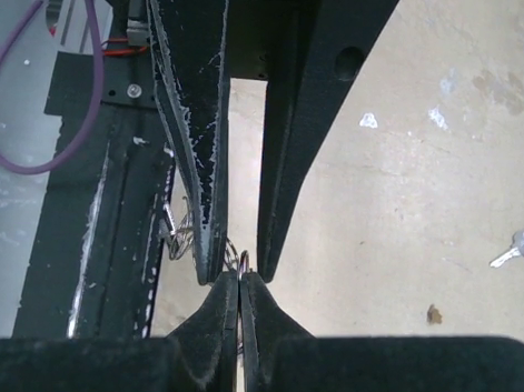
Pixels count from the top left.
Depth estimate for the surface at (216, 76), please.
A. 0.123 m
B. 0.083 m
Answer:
A. 0.123 m
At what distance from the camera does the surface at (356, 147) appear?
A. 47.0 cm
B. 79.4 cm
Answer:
A. 47.0 cm
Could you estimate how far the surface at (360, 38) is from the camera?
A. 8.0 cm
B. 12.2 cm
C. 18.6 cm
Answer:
B. 12.2 cm
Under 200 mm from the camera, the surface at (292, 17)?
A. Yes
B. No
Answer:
A. Yes
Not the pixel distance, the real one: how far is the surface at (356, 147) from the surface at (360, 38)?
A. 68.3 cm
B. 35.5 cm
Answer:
B. 35.5 cm
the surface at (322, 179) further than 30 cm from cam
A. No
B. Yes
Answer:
B. Yes
